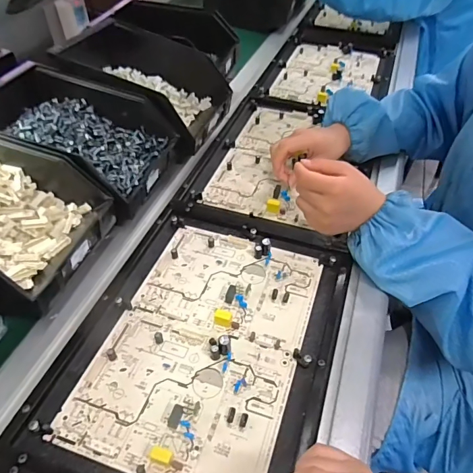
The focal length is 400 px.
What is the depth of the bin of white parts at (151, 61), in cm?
64.1
